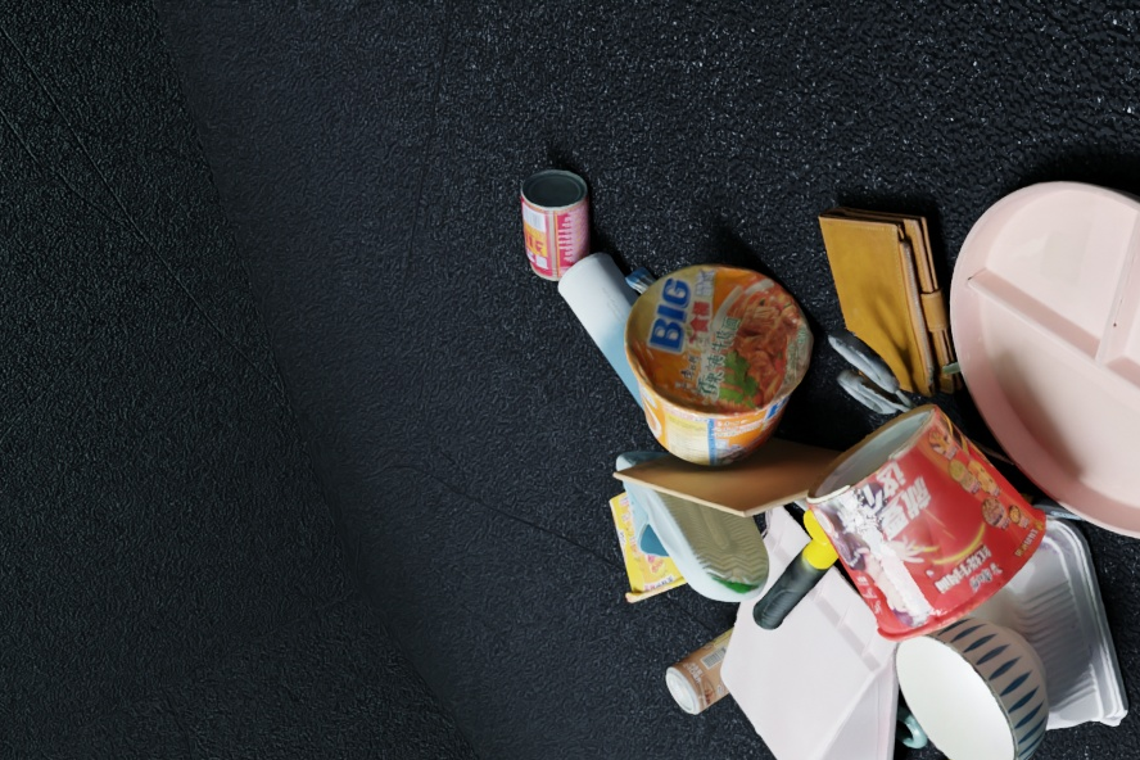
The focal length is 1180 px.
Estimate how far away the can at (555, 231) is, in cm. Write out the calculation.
Edge pixels: (555, 169), (554, 281)
Real span ≈ 11.3 cm
Span in pixels = √((555 − 554)² + (281 − 169)²) = 112 px
Distance = focal length × real span / span in pixels = 1180 × 11.3 / 112 = 119.1 cm
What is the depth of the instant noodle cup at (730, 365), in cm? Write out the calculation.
Edge pixels: (718, 265), (718, 464)
Real span ≈ 16.7 cm
Span in pixels = 464 − 265 = 199 px
Distance = focal length × real span / span in pixels = 1180 × 16.7 / 199 = 99.0 cm
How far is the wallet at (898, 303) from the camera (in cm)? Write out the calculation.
Edge pixels: (870, 212), (913, 394)
Real span ≈ 13.3 cm
Span in pixels = √((913 − 870)² + (394 − 212)²) = 187 px
Distance = focal length × real span / span in pixels = 1180 × 13.3 / 187 = 83.9 cm
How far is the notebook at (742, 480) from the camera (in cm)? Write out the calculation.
Edge pixels: (622, 481), (830, 449)
Real span ≈ 18.0 cm
Span in pixels = √((830 − 622)² + (481 − 449)²) = 210 px
Distance = focal length × real span / span in pixels = 1180 × 18.0 / 210 = 101.1 cm
